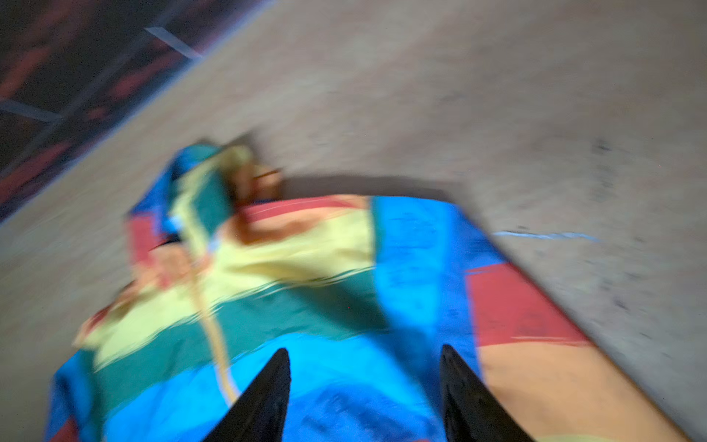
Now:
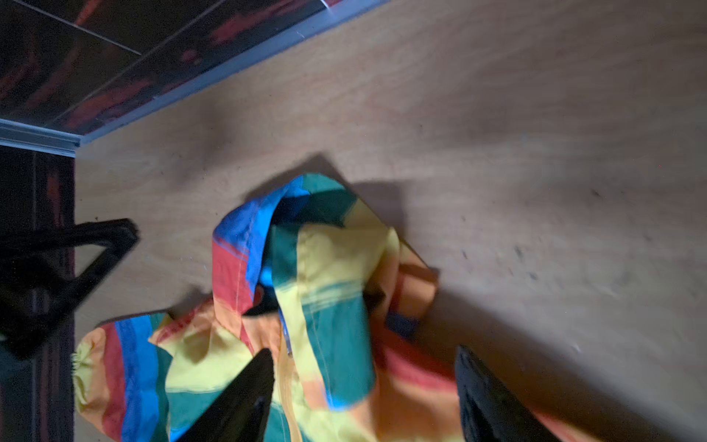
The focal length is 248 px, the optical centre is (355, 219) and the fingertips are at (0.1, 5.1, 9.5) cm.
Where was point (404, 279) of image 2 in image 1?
[258, 180]
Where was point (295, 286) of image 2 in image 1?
[186, 196]
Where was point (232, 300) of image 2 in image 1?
[148, 257]
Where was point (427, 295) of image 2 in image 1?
[272, 182]
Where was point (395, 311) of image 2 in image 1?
[257, 199]
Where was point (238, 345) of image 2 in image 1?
[157, 292]
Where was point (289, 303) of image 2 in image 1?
[184, 208]
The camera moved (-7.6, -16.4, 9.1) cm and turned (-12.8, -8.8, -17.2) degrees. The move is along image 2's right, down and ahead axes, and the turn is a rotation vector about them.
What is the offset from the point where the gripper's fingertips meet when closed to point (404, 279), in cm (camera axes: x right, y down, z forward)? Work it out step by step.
In image 1: (258, 180)
Lens distortion: small
With the camera's turn undone = (258, 180) rotated by (12.8, 8.8, 17.2) degrees = (318, 101)
Parallax in y = 101 - 279 = -178 px
Pixels from centre = 101 - 219 = -118 px
Depth = (focal length * move down - pixels from centre * move ahead) / parallax = (248 * (-16.4) - (-118) * 9.1) / (-178) = (-4067.2 - (-1073.8)) / (-178) = -2993.4 / (-178) = 16.8 cm
Right of the camera: about 3.4 cm
Down from the camera: about 3.8 cm
Offset = (right, down, depth) - fingertips = (3.4, 3.8, 16.8) - (0.1, 5.1, 9.5) = (3.3, -1.3, 7.3) cm
Is that point where the fingertips would close? no
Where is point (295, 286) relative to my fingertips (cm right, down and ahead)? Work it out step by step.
In image 1: (186, 196)
Lens distortion: small
With the camera's turn undone = (186, 196) rotated by (12.8, 8.8, 17.2) degrees = (249, 100)
Parallax in y = 100 - 286 = -186 px
Pixels from centre = 100 - 219 = -119 px
Depth = (focal length * move down - pixels from centre * move ahead) / parallax = (248 * (-16.4) - (-119) * 9.1) / (-186) = (-4067.2 - (-1082.9)) / (-186) = -2984.3 / (-186) = 16.0 cm
Right of the camera: about -3.9 cm
Down from the camera: about 4.1 cm
Offset = (right, down, depth) - fingertips = (-3.9, 4.1, 16.0) - (0.1, 5.1, 9.5) = (-4.0, -1.0, 6.5) cm
Is that point where the fingertips would close? no
